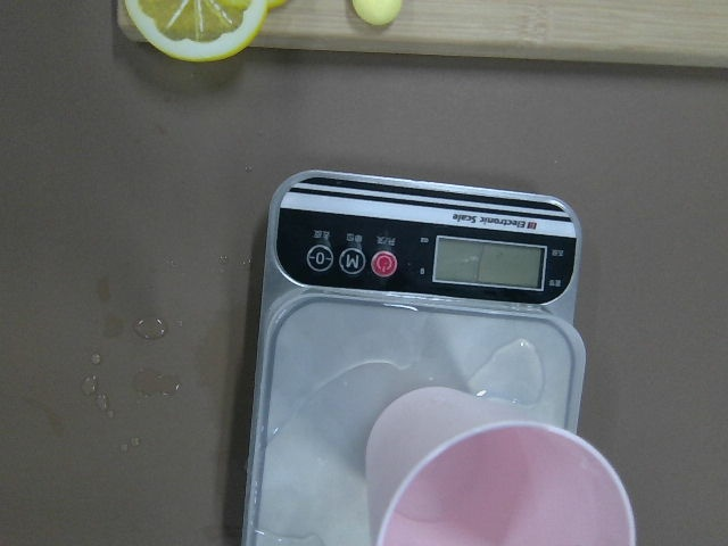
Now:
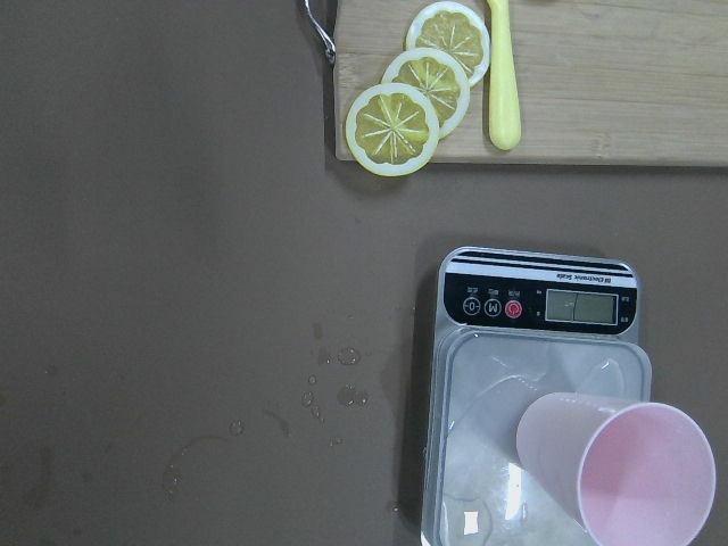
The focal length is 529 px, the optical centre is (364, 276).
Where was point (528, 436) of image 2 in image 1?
[373, 453]
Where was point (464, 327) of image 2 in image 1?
[306, 288]
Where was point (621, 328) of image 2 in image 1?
[549, 295]
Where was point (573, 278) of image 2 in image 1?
[479, 220]
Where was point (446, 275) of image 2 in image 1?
[281, 212]
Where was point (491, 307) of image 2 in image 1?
[350, 261]
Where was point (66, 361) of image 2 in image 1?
out of view
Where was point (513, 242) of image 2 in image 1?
[400, 170]
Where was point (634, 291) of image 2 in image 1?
[572, 242]
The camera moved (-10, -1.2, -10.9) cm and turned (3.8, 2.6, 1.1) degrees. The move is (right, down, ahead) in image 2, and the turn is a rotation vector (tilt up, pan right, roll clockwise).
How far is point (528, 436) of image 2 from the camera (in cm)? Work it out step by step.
Match in image 1: (373, 453)
Lens distortion: small
Without the rotation = (373, 453) rotated by (-3.8, -2.6, -1.1) degrees = (353, 493)
Shift in x = 353 − 528 = -175 px
Pixels from centre = 353 − 364 = -11 px
Depth = (focal length × move right − pixels from centre × move ahead) / shift = (529 × (-10) − (-11) × (-10.9)) / (-175) = (-5290 − 119.9) / (-175) = -5409.9 / (-175) = 30.9 cm
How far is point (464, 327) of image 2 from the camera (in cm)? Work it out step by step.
Match in image 1: (306, 288)
Lens distortion: small
Without the rotation = (306, 288) rotated by (-3.8, -2.6, -1.1) degrees = (282, 325)
Shift in x = 282 − 464 = -182 px
Pixels from centre = 282 − 364 = -82 px
Depth = (focal length × move right − pixels from centre × move ahead) / shift = (529 × (-10) − (-82) × (-10.9)) / (-182) = (-5290 − 893.8) / (-182) = -6183.8 / (-182) = 34.0 cm
